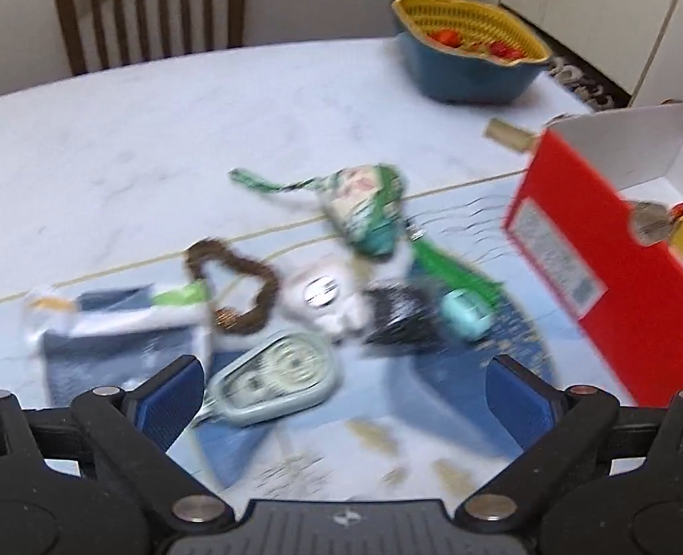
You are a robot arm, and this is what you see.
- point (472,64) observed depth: 0.454 metres
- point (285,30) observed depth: 1.206 metres
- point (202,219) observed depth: 0.373 metres
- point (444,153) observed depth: 0.463 metres
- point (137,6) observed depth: 0.943 metres
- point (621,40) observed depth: 1.785 metres
